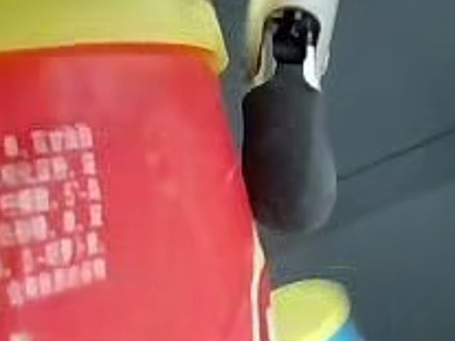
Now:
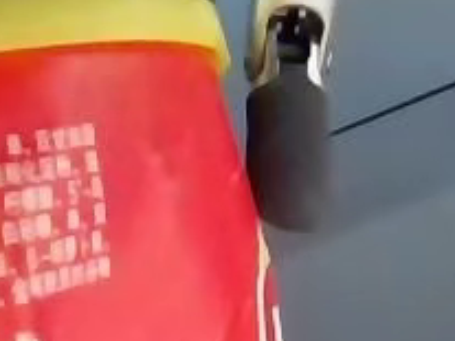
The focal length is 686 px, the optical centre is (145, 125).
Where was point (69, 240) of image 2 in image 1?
moved
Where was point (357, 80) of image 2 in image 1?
hidden
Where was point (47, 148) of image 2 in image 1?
moved
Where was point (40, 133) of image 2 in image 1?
moved
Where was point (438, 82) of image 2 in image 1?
hidden
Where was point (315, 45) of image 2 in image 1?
on the gripper
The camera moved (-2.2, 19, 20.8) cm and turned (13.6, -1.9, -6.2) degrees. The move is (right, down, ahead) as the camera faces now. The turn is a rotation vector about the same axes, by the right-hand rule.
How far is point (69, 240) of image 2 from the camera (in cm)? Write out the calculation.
In image 1: it moved, so can't triangulate
Depth by eye ≈ 8.2 cm
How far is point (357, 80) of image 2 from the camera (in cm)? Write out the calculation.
In image 1: hidden, so can't triangulate
Depth by eye ≈ 29.5 cm
